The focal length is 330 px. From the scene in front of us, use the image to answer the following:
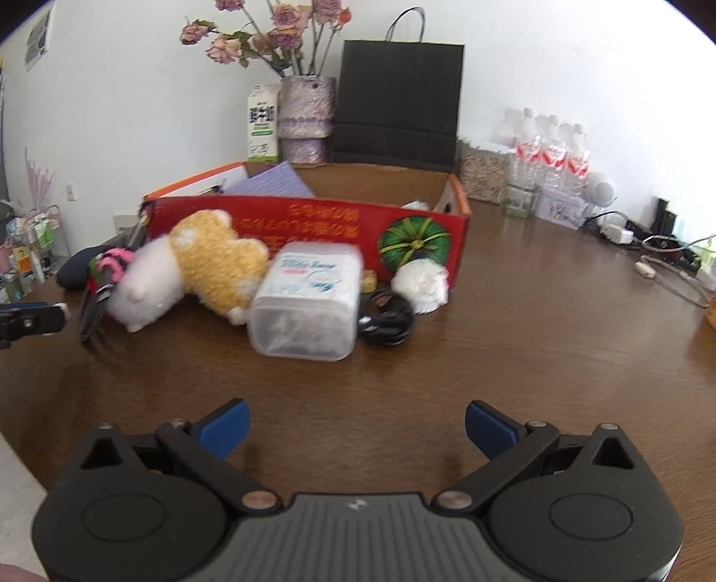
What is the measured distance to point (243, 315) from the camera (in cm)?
21.9

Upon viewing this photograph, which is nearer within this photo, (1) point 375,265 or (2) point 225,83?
(1) point 375,265

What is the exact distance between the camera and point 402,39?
1.777ft

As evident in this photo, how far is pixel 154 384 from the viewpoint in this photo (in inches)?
7.06

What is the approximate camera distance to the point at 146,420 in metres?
0.157

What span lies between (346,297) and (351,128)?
0.569m

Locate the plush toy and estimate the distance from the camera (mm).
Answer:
(210, 264), 214 mm

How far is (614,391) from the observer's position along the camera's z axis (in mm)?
190

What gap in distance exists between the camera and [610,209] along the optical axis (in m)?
0.588

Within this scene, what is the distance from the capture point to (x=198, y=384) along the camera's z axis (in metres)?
0.184

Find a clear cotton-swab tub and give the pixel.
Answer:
[308,305]

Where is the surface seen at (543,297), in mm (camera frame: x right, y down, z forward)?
(186, -26, 298)

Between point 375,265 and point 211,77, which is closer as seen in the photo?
point 375,265

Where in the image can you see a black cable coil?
[386,315]

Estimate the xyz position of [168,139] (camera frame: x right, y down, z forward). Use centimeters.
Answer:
(-61.0, -59.1, 82.1)

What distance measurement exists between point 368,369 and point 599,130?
0.801 m

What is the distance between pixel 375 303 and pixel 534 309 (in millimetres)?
154

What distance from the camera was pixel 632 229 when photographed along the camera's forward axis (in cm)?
57.3

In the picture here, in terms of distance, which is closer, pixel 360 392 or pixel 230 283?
pixel 360 392

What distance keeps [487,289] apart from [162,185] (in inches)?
43.15
